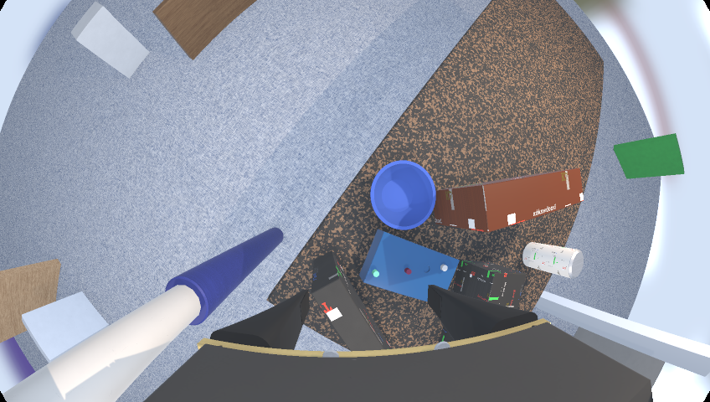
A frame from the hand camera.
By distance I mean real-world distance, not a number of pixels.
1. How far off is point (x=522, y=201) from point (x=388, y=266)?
209 mm
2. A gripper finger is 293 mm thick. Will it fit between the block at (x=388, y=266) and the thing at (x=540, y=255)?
no
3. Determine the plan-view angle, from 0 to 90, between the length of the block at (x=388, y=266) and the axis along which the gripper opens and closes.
23 degrees
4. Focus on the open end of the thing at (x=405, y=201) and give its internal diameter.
92 mm
